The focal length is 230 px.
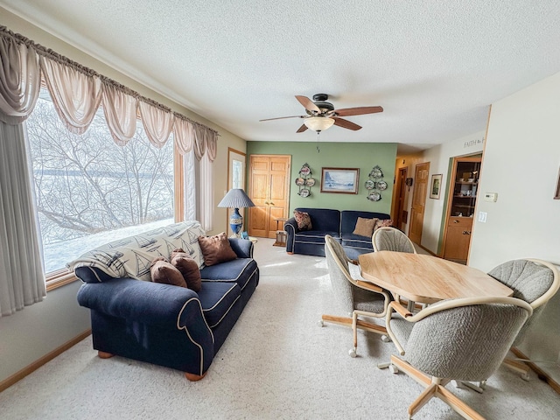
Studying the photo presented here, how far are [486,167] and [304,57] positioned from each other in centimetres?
232

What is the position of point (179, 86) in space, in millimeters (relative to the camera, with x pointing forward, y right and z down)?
(2439, -1071, -1324)

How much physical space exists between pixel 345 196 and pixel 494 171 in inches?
117

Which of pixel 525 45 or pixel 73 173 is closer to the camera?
pixel 525 45

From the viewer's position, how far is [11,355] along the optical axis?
58.9 inches

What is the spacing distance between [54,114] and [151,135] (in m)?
0.80

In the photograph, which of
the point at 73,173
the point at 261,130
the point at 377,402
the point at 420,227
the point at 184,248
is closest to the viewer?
the point at 377,402

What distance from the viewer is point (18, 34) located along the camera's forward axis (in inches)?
54.1

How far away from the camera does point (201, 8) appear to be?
132cm

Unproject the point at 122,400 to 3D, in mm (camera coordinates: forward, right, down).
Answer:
(1423, -980, 1187)

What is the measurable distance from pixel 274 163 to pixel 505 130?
4042 millimetres

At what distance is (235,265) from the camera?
2535mm

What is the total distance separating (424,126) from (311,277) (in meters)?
2.91

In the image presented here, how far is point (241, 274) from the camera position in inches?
93.2

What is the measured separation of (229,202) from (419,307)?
8.56ft

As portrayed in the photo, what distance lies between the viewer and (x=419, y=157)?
5934mm

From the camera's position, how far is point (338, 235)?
453 cm

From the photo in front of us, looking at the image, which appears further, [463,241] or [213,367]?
[463,241]

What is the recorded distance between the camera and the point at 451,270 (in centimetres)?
194

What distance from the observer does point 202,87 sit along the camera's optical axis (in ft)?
8.02

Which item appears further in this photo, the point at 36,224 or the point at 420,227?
the point at 420,227

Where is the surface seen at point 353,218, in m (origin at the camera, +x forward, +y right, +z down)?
(4.91, 1.59, 0.18)

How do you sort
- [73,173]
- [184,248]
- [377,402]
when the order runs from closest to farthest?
1. [377,402]
2. [73,173]
3. [184,248]
